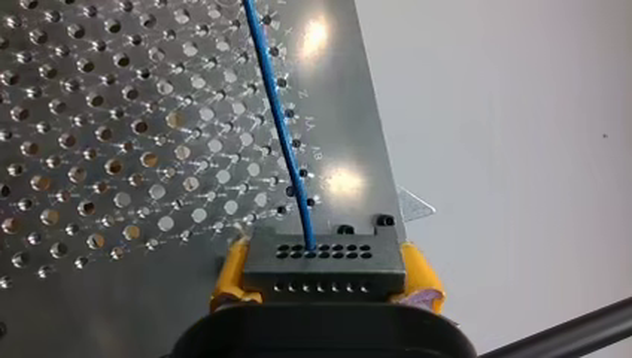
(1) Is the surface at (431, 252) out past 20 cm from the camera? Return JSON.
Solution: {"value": true}
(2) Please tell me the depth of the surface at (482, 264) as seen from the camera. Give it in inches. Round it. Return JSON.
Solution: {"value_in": 14}
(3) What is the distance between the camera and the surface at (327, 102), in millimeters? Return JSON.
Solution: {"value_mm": 298}
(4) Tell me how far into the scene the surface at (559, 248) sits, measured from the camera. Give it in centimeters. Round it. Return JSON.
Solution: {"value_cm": 38}
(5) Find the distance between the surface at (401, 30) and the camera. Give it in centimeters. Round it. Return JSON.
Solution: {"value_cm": 33}
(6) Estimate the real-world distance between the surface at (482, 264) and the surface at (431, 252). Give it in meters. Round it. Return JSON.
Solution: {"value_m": 0.05}
